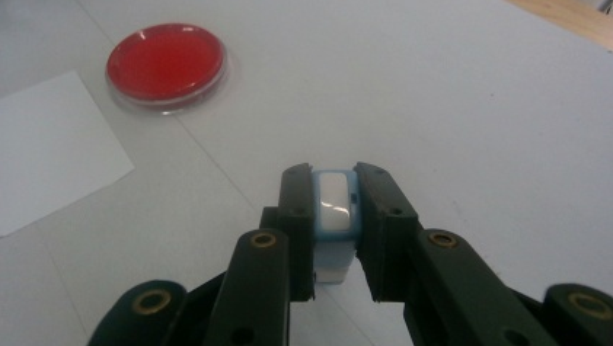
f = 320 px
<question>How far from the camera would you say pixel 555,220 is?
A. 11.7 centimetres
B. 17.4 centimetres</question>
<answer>B</answer>
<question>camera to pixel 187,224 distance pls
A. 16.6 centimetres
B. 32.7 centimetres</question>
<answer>A</answer>
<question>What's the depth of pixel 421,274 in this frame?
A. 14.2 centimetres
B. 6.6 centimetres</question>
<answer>B</answer>
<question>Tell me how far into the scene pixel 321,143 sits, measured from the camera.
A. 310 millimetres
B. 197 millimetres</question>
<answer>B</answer>
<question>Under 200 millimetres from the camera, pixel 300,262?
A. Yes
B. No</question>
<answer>A</answer>
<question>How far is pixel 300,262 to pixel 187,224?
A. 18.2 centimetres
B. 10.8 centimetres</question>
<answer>B</answer>
